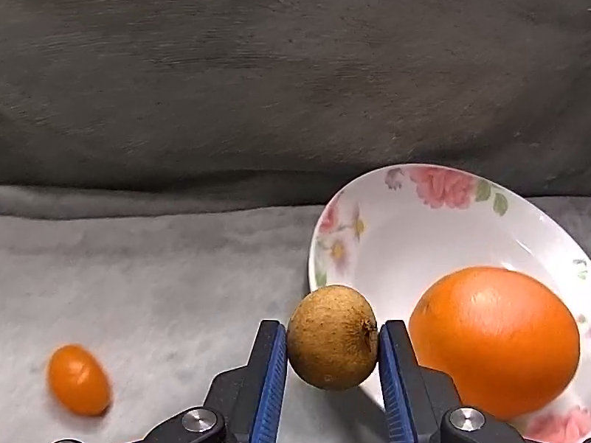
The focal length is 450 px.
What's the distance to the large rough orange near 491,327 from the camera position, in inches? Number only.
6.2
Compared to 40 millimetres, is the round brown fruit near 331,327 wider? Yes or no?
No.
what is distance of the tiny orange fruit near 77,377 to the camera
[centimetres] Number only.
14.2
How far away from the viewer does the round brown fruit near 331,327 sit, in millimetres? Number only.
114
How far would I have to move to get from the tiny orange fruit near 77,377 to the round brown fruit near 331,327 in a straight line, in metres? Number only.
0.103
